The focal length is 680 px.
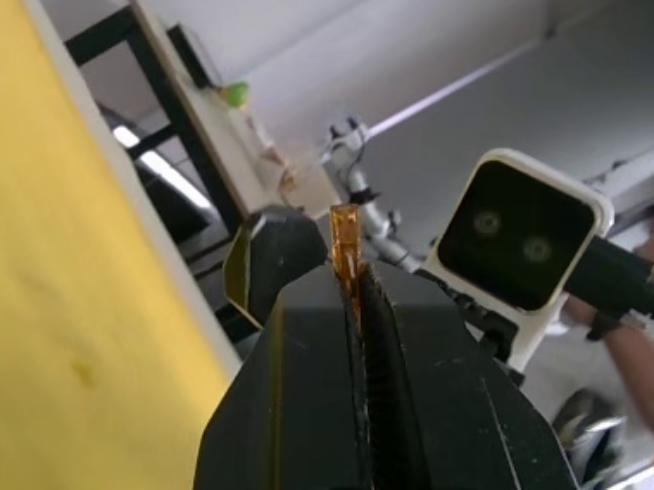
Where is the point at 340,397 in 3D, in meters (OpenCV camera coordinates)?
(0.001, 0.015, 0.066)

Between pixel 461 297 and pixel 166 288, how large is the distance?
0.416m

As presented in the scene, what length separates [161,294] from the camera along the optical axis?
0.589 metres

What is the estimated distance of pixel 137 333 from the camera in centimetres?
48.2

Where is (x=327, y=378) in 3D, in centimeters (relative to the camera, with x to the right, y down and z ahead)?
(0.0, 1.3, 6.8)

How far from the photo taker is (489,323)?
23.3 centimetres

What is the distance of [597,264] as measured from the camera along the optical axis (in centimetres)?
22.5

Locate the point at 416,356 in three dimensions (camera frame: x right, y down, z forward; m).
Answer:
(0.009, 0.012, 0.072)

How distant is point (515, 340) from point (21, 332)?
0.242m

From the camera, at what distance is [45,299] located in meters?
0.375

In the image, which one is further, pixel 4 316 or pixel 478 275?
pixel 4 316

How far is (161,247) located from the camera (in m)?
0.688

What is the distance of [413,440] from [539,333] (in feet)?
0.588

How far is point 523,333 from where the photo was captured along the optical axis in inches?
9.07

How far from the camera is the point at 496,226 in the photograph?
0.235 metres

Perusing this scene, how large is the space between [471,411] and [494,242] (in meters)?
0.175

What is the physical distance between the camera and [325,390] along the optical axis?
0.218ft

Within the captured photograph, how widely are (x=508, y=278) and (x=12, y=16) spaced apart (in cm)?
54.8
